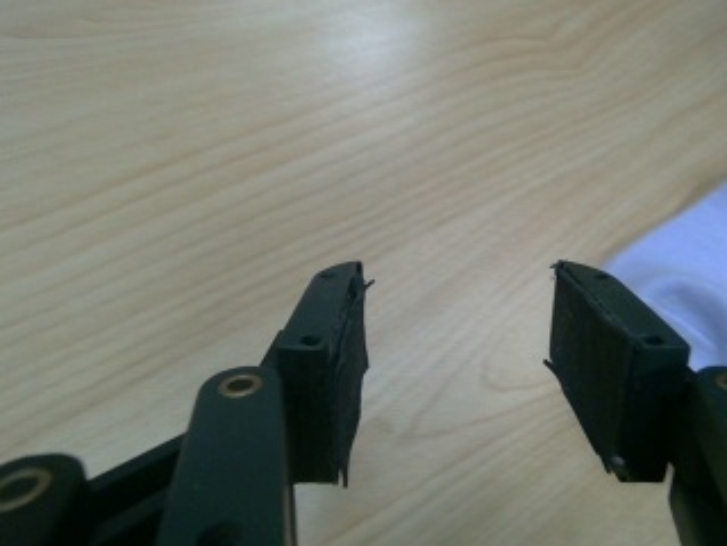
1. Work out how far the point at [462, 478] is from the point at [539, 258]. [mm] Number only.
82
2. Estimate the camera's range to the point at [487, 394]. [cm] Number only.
14.8
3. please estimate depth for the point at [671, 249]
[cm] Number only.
17.4
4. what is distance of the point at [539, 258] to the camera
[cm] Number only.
17.4
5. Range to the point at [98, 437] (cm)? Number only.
14.1
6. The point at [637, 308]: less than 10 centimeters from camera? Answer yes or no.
Yes
